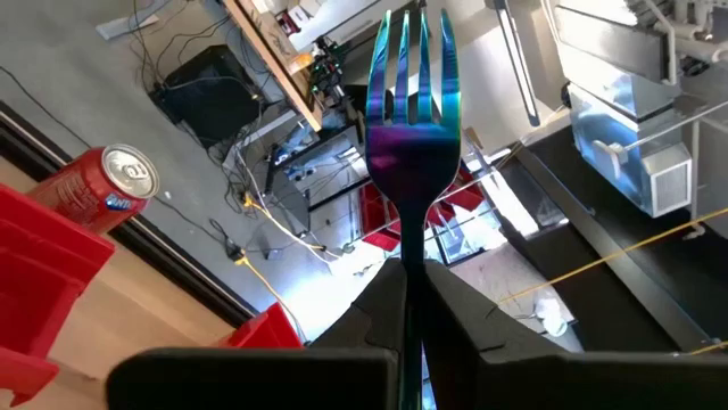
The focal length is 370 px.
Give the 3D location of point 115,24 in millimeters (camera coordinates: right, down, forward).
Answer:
(-1457, -1065, 2108)

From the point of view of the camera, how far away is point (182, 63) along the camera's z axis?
230.0 centimetres

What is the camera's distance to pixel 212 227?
211.7 cm

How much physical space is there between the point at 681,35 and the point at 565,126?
1.875 meters

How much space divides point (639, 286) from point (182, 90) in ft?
11.636

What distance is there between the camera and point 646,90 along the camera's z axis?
2.795 m

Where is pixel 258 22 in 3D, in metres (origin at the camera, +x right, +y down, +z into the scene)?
(-0.648, -1.112, 2.185)

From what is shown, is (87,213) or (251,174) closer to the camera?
(87,213)

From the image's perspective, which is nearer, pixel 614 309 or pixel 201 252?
pixel 201 252

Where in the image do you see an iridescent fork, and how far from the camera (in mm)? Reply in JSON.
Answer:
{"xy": [413, 154], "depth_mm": 102}

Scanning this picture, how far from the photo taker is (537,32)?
3.393 m

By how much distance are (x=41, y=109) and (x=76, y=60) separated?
1.378ft

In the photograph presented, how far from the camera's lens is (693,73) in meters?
2.597

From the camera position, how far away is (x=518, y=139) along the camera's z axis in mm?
4005

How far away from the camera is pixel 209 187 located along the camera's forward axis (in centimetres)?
226.0

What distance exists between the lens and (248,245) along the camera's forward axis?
2365 mm

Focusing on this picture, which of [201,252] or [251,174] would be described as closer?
[201,252]

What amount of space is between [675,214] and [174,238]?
12.505 feet
